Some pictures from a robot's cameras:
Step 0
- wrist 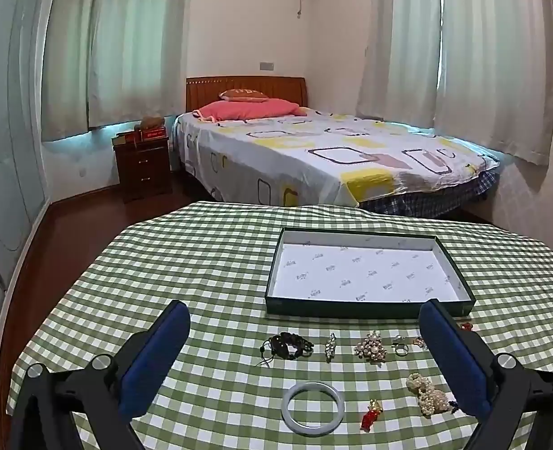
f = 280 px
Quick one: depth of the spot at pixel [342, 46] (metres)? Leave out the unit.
2.268
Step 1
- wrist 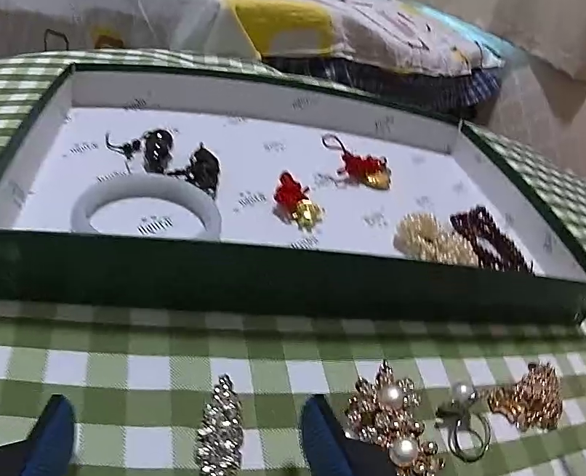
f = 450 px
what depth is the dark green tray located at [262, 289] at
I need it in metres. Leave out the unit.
0.167
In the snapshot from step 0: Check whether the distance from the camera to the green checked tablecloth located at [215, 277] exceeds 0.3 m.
Yes.
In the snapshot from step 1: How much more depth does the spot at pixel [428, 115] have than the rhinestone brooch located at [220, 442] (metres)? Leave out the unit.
0.247
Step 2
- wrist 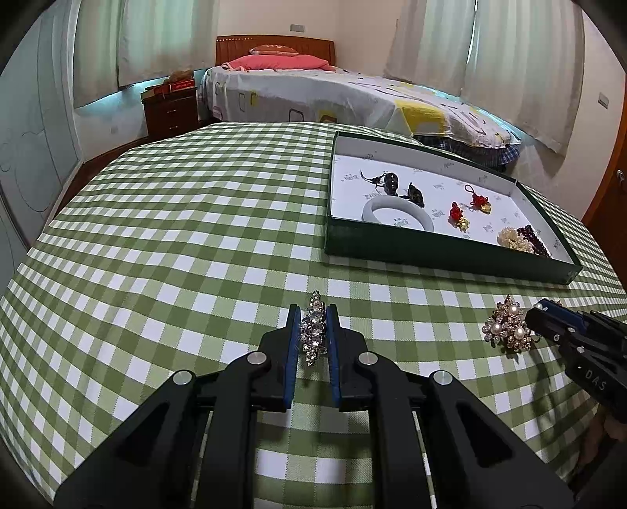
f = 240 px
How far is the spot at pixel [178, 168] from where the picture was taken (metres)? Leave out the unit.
0.276
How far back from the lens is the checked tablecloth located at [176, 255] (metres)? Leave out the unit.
0.168
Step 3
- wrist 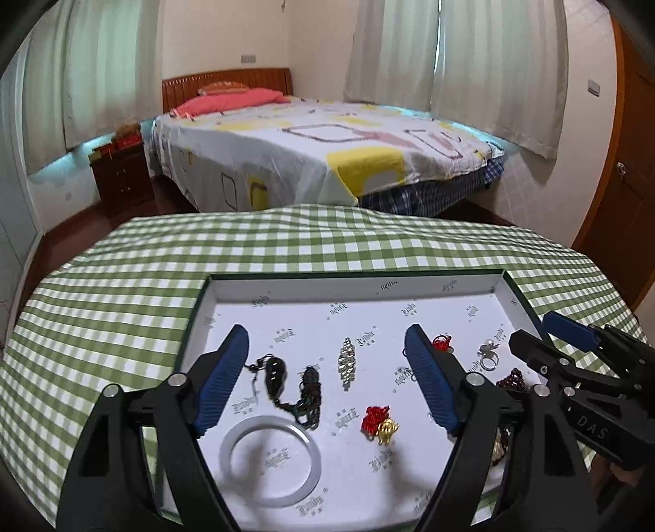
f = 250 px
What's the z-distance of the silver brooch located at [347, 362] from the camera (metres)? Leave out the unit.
0.196
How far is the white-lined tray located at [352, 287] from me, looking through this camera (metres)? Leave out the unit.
0.241
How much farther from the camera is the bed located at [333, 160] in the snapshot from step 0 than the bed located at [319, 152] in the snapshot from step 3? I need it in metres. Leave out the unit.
0.467
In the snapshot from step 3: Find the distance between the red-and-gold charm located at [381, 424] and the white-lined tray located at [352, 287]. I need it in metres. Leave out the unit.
0.129
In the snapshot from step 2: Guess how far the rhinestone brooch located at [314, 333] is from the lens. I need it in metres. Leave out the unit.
0.118
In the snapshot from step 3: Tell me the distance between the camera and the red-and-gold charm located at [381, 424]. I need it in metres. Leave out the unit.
0.150
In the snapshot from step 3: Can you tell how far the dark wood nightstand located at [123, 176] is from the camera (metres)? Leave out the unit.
1.306
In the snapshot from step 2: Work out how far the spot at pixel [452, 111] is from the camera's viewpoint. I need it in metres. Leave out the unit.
0.782
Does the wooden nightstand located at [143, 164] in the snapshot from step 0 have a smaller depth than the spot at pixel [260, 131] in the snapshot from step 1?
No.
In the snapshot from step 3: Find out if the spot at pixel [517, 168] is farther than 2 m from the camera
No.
